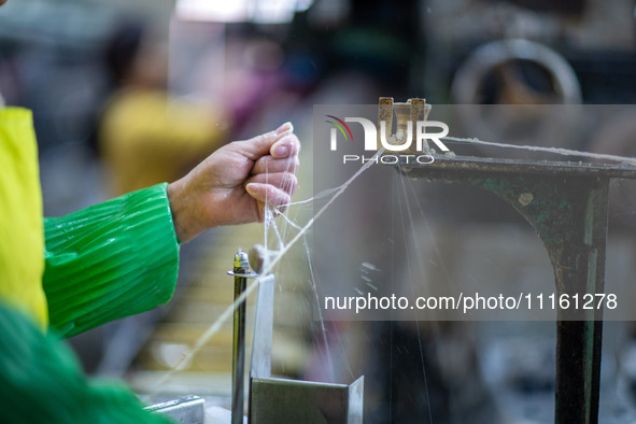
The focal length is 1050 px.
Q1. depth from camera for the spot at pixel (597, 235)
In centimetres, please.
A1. 106.2 centimetres or so.

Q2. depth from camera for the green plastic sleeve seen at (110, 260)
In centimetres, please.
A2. 121.6 centimetres or so.

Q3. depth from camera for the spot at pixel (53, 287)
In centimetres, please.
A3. 119.8 centimetres or so.

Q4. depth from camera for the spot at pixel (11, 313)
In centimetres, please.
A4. 82.2 centimetres or so.

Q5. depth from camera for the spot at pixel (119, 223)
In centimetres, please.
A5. 123.3 centimetres or so.

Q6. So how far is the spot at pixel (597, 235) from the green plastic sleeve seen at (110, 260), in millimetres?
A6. My estimate is 548 millimetres.

